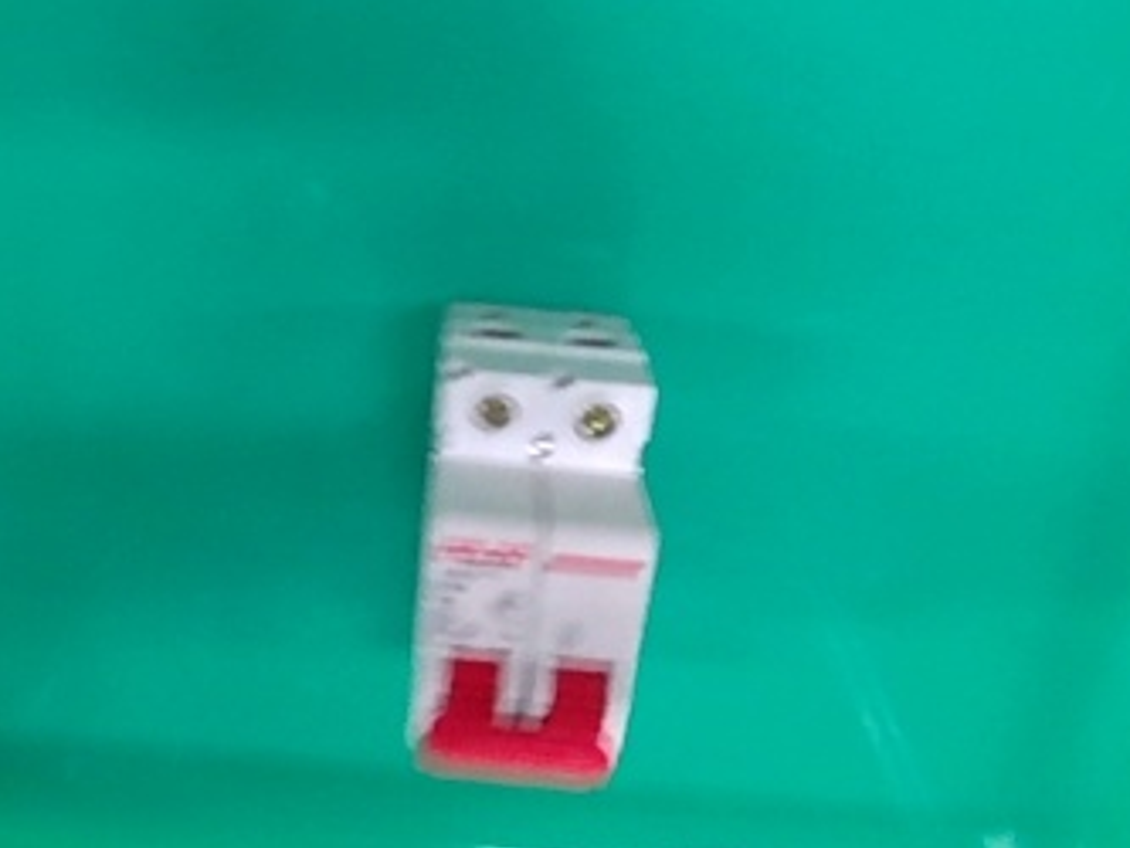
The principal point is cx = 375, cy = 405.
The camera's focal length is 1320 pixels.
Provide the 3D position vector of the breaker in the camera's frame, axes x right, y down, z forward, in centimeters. (2.7, 2.3, 21.4)
